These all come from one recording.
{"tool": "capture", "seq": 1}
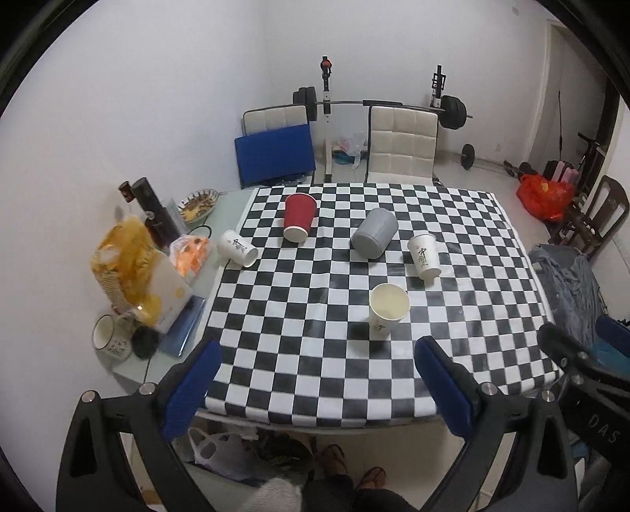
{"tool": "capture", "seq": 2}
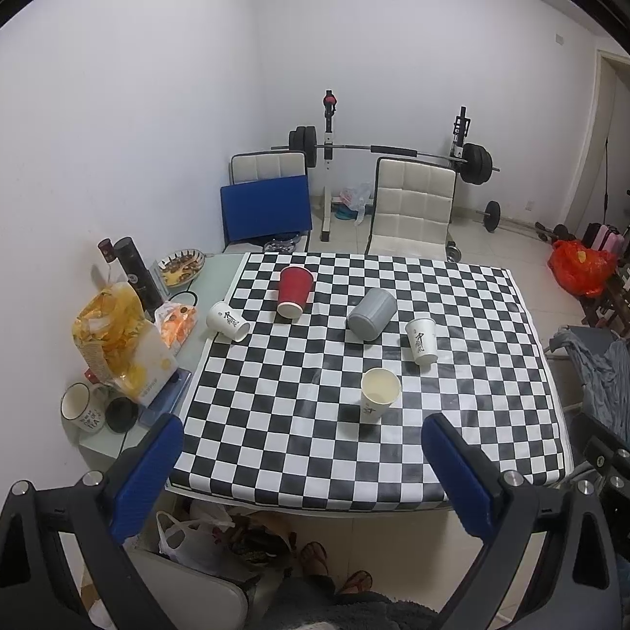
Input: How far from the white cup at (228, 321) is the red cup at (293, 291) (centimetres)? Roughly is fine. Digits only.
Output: 17
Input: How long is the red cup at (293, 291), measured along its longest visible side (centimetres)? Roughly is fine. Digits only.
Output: 13
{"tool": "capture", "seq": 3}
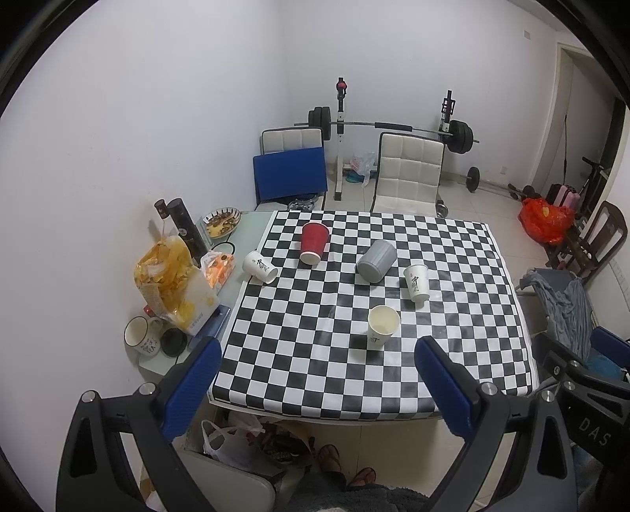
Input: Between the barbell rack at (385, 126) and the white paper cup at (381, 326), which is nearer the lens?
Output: white paper cup
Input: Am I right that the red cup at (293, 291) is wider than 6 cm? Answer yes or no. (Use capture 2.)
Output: yes
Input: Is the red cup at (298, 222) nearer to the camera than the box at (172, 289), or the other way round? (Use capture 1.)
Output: box
